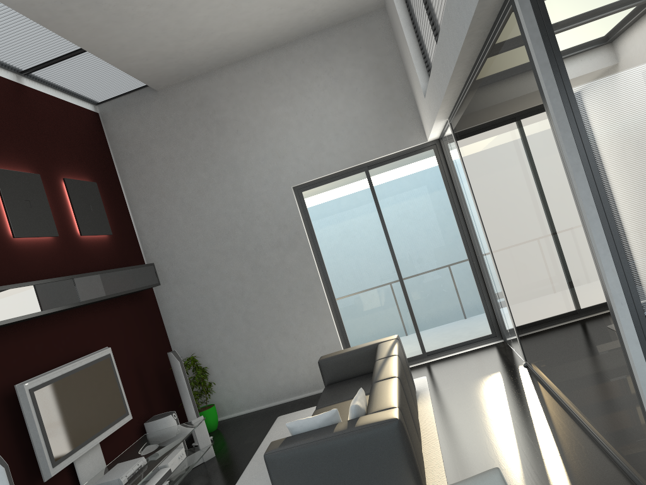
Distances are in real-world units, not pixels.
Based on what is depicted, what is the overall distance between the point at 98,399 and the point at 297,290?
2854 mm

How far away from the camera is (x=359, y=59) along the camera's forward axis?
23.6ft

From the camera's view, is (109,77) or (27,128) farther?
(109,77)

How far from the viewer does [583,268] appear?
288 centimetres

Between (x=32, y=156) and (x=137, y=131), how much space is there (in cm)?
190

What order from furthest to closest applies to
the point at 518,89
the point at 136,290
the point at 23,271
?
the point at 136,290, the point at 23,271, the point at 518,89

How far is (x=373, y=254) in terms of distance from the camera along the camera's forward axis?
735cm

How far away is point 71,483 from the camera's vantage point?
4966mm

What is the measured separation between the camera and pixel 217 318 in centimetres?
755

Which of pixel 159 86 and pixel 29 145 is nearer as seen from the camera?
pixel 29 145

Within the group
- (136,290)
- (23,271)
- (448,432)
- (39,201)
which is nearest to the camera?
(448,432)

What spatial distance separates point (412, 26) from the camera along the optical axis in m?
5.98

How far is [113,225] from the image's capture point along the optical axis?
712 cm

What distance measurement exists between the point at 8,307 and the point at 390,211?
454cm

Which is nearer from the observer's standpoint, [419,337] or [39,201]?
[39,201]

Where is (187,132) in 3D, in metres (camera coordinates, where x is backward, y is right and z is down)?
(-7.53, -1.83, -1.48)

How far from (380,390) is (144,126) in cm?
522

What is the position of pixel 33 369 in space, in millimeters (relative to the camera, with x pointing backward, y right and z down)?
(-4938, -2558, 1116)

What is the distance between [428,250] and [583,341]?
3.99 m

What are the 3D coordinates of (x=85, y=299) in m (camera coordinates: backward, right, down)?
(-5.50, -2.33, 0.55)

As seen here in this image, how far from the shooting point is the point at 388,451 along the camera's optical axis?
11.3 feet

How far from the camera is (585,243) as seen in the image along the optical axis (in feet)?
8.98

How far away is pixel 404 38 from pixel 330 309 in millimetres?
3444
